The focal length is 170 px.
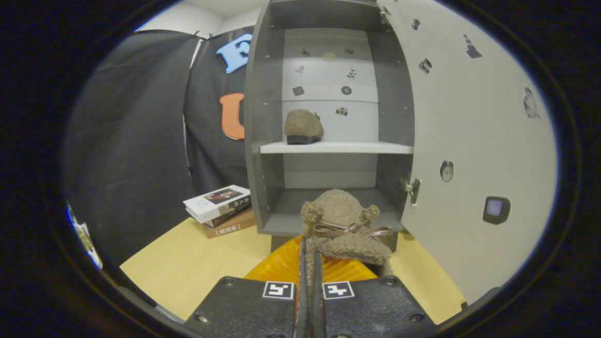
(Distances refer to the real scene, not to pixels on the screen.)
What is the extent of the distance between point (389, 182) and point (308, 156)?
273 mm

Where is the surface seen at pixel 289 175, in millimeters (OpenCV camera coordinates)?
(-39, 25, 581)

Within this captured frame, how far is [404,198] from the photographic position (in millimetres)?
337

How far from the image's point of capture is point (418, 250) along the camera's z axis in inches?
13.79

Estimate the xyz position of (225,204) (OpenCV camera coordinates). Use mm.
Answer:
(-243, 129, 503)

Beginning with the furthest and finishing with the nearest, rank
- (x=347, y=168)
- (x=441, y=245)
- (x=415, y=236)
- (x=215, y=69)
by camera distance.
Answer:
(x=215, y=69), (x=347, y=168), (x=415, y=236), (x=441, y=245)

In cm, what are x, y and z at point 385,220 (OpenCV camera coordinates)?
(19.4, 13.5, 33.9)

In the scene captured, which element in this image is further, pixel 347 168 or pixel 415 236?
pixel 347 168

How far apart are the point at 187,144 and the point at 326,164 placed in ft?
2.795

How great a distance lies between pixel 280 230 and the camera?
1.101 feet

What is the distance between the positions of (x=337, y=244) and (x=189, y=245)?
528mm

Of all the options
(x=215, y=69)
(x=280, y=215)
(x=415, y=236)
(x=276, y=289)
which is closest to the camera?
(x=276, y=289)

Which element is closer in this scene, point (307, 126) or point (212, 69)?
point (307, 126)

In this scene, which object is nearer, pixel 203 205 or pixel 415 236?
pixel 415 236

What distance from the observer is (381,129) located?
0.527m

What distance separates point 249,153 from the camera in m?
0.315

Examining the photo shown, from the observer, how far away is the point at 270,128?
440mm

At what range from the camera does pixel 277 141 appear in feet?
1.643

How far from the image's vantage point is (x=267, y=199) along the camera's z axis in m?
0.388

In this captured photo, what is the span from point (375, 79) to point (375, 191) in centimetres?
47.3

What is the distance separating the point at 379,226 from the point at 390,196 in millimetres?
143

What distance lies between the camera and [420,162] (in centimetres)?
27.3

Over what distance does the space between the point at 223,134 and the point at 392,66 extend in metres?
0.840
